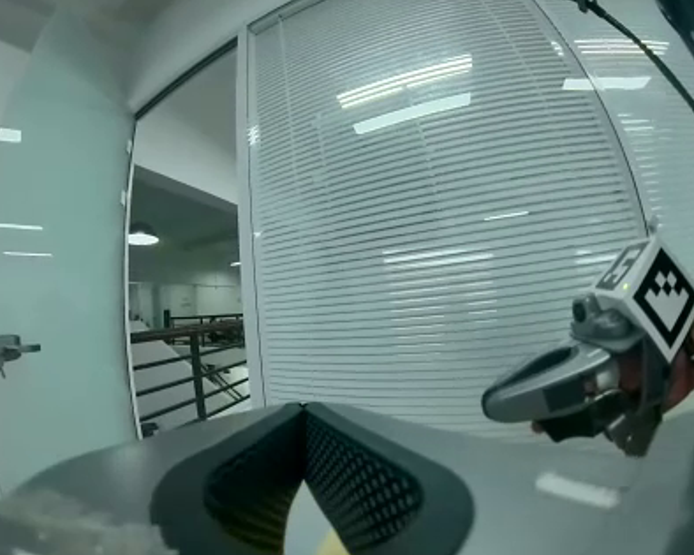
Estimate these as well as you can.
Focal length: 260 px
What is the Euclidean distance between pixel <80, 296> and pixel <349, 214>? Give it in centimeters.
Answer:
Around 110 cm.
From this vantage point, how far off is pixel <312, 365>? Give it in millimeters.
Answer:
Somewhere near 729 mm.
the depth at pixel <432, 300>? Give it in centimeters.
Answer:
Estimated at 66 cm.
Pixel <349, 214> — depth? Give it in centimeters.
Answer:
I'd say 73 cm.
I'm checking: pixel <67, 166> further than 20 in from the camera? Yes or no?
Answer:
yes
